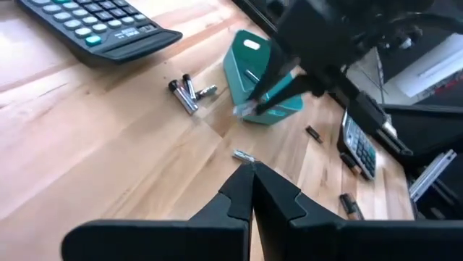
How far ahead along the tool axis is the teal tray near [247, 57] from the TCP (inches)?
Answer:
14.0 in
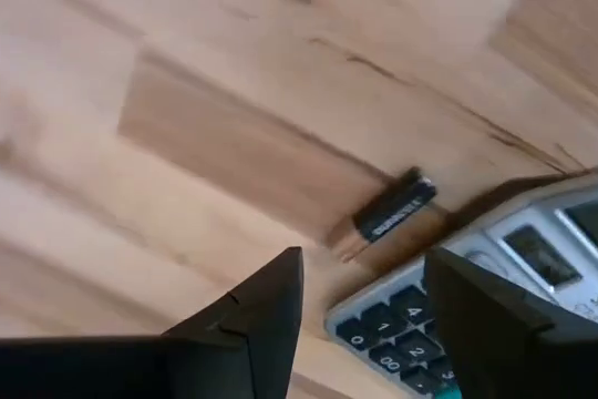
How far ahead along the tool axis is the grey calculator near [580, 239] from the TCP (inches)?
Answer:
0.2 in
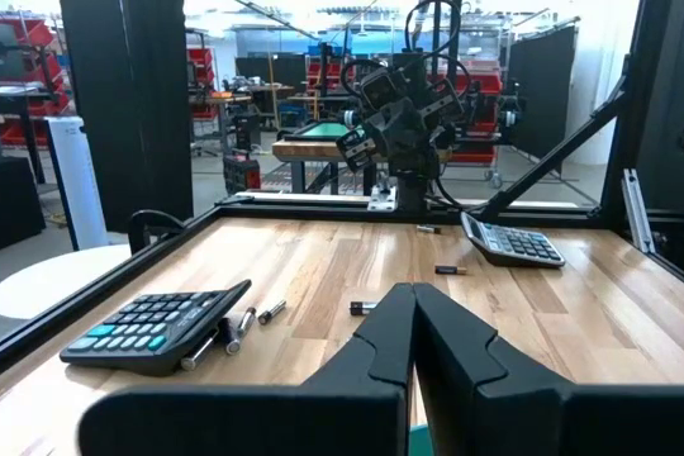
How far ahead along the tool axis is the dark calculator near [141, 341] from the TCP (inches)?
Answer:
8.3 in
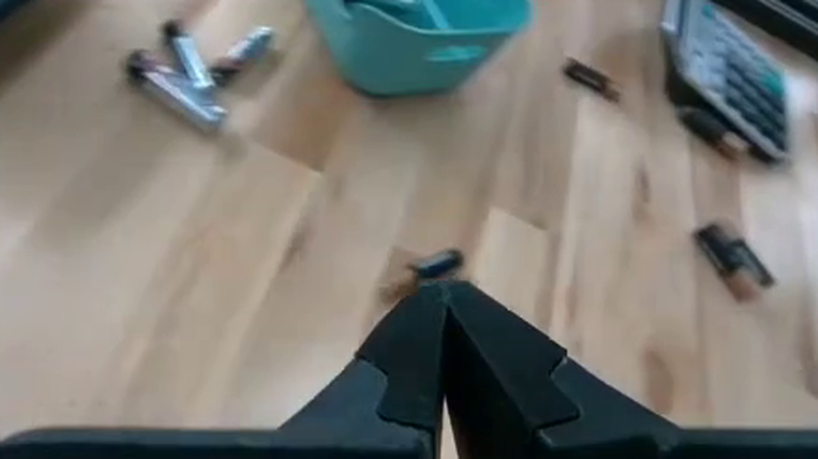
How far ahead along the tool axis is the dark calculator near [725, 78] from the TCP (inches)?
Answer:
13.6 in
